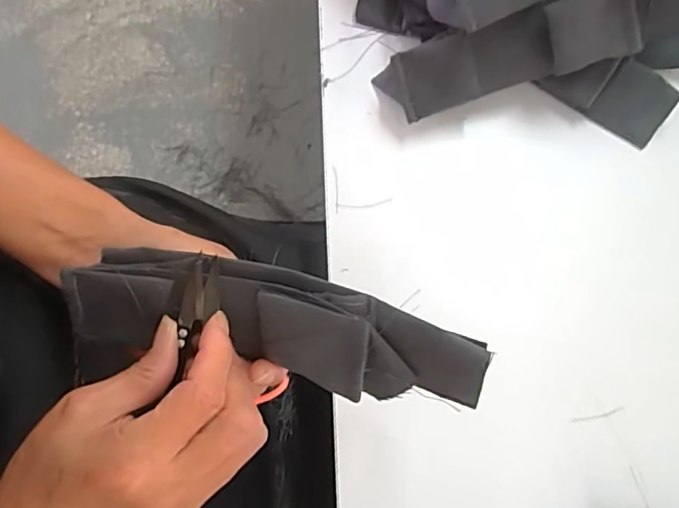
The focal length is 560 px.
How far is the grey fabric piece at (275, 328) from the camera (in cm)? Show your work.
Opposite edges: (69, 317), (487, 347)
Actual size ~ 19.2 cm
Size in the image = sqrt((487 - 69)**2 + (347 - 317)**2) = 419 px
Distance from the camera = focal length * actual size / size in the image = 560 * 19.2 / 419 = 25.7 cm
